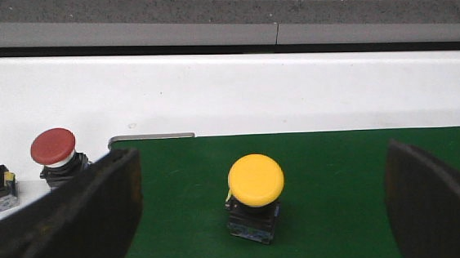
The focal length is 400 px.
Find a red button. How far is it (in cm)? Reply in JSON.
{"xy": [53, 144], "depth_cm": 36.2}
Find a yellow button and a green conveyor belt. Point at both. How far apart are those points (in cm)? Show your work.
Yellow button: at (255, 175), depth ≈ 26.7 cm
Green conveyor belt: at (332, 245), depth ≈ 31.7 cm
Offset across the image ≈ 9.0 cm
Depth offset = 31.7 - 26.7 = 5.0 cm
Straight-line distance = sqrt(offset across the image^2 + depth offset^2) = sqrt(9.0^2 + 5.0^2) = 10.3 cm
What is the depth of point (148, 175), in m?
0.351
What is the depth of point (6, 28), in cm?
51.1
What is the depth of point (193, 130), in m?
0.467
